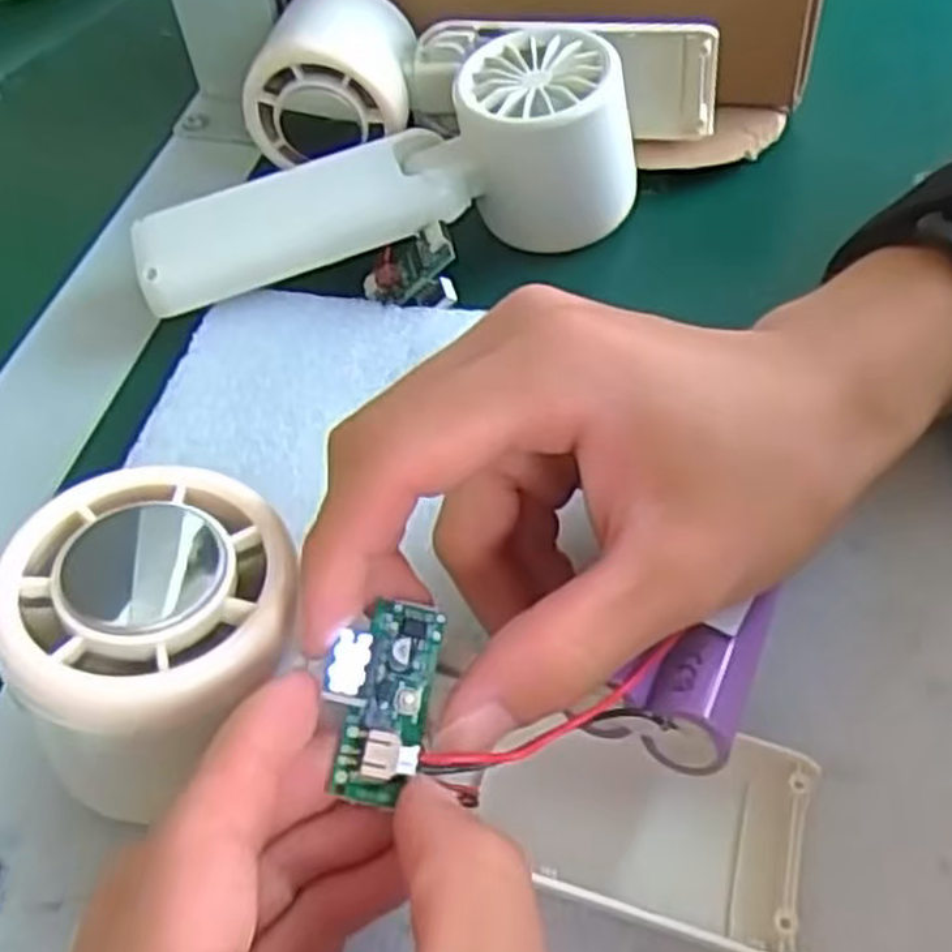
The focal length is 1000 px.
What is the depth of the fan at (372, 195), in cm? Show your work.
Edges: (133, 227), (632, 145)
Real size ≈ 16.4 cm
Apparent size = √((632 - 133)² + (227 - 145)²) = 506 px
Depth = focal length × real size / apparent size = 1000 × 16.4 / 506 = 32.4 cm
